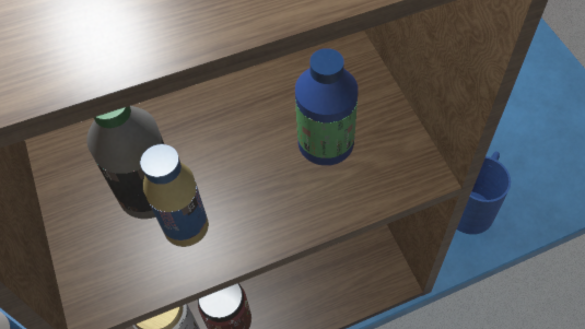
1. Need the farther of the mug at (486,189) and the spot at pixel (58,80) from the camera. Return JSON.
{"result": "mug at (486,189)"}
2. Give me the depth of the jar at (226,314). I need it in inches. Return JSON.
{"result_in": 31.3}
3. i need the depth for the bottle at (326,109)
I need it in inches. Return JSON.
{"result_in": 23.0}
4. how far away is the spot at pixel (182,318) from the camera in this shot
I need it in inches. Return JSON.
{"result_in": 30.4}
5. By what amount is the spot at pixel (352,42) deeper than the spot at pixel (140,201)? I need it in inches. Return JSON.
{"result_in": 5.4}
